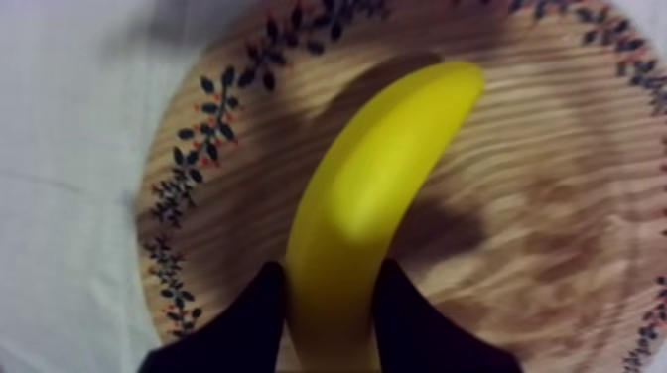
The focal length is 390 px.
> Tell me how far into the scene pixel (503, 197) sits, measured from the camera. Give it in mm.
161 millimeters
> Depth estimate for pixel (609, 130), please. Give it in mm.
147 millimeters
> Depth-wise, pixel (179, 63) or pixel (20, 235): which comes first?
pixel (179, 63)
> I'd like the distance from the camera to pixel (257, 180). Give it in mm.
161 millimeters
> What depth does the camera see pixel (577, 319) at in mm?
174 millimeters
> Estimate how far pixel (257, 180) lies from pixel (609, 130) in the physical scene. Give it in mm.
162 millimeters
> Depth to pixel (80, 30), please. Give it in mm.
152 millimeters
